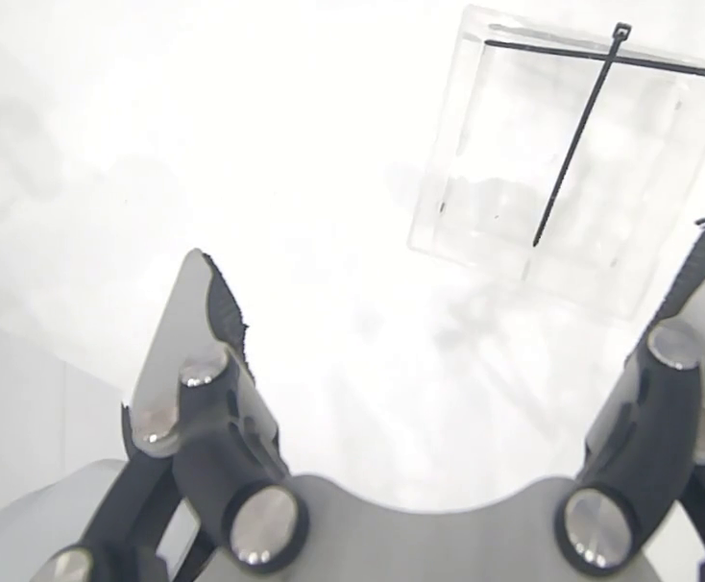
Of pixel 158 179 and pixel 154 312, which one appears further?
pixel 154 312

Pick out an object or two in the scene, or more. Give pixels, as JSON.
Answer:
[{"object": "edge zip tie", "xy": [670, 67]}, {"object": "crossing zip tie", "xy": [579, 140]}, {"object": "clear plastic block", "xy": [649, 177]}]

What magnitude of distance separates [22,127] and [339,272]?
0.215 metres

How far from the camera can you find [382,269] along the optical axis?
0.738ft

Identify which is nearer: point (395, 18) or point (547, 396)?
point (395, 18)

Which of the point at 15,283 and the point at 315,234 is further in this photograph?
the point at 15,283

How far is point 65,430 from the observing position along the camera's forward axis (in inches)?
68.29

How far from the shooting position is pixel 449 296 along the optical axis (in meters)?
0.215

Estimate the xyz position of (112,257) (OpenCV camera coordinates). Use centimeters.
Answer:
(-14.1, -2.4, 30.1)

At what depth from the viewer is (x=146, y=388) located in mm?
99

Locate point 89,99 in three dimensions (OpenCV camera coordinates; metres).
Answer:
(-0.141, -0.110, 0.263)

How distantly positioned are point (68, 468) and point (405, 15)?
2.029 metres

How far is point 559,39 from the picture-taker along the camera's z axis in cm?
15.1

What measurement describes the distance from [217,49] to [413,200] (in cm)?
12.4

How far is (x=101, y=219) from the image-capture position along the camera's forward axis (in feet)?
0.962

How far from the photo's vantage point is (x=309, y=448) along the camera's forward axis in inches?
11.49

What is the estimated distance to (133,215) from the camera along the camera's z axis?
281 millimetres
